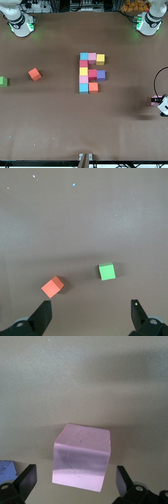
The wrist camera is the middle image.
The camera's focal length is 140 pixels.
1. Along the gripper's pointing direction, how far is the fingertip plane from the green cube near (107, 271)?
394 millimeters
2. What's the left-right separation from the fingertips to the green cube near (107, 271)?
42 millimeters right
